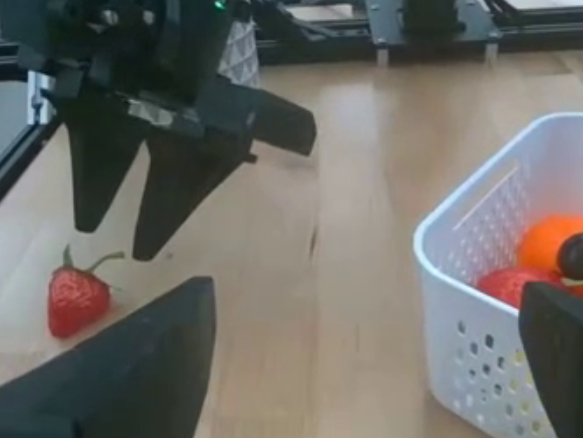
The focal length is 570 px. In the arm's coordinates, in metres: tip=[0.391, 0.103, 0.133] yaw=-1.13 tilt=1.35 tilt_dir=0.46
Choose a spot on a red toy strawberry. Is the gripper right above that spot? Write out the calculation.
Red toy strawberry: pixel (79, 303)
Where the gripper would land: below the image
Gap right in the image ≈ -0.146 m
Gap up in the image ≈ 0.140 m
Image right, in the arm's axes = (cos(yaw), sin(yaw)) = (cos(-1.13), sin(-1.13)) = (0.427, -0.904)
Image up, in the arm's axes = (-sin(yaw), cos(yaw)) = (0.904, 0.427)
Move = gap right × image right + gap up × image up = -0.146 × (0.427, -0.904) + 0.140 × (0.904, 0.427) = (0.064, 0.192) m
Target = tip + move = (0.391, 0.103) + (0.064, 0.192) = (0.455, 0.295) m
Distance to move = √(0.064² + 0.192²) = 0.202 m
Lined up (within 0.02 m)? 0.202 ≥ 0.02, so no
